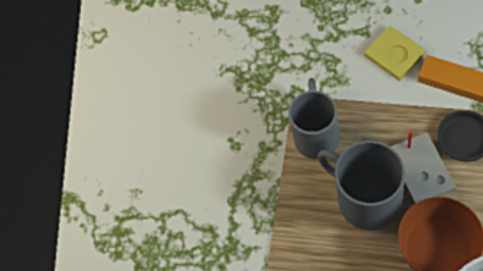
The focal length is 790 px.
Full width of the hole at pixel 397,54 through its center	3.1 cm
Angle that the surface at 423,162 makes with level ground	0 deg
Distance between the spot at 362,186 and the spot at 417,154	8.8 cm
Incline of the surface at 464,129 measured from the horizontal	0 deg
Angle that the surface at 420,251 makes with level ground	0 deg
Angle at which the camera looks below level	64 deg
